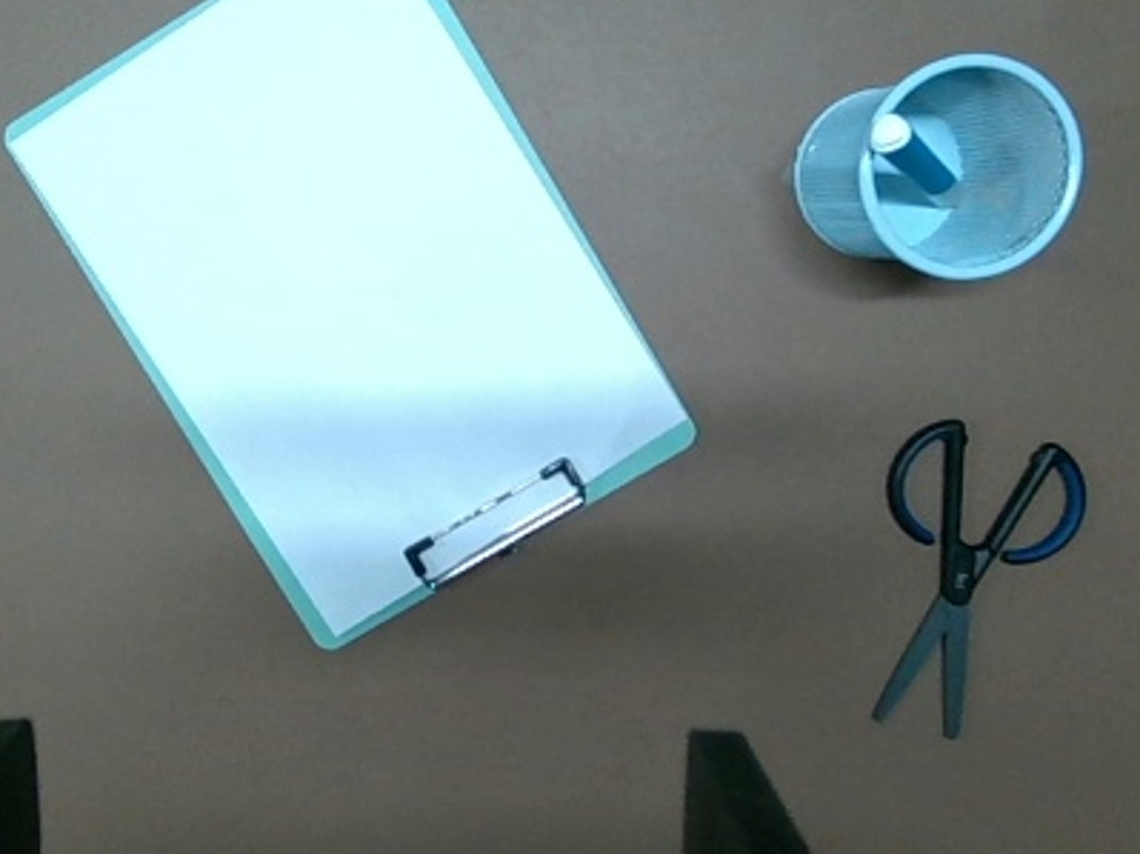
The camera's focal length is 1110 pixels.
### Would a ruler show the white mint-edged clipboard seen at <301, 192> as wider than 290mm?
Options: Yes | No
No

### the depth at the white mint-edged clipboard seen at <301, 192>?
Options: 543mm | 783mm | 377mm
543mm

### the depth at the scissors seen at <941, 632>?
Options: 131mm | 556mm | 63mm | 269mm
556mm

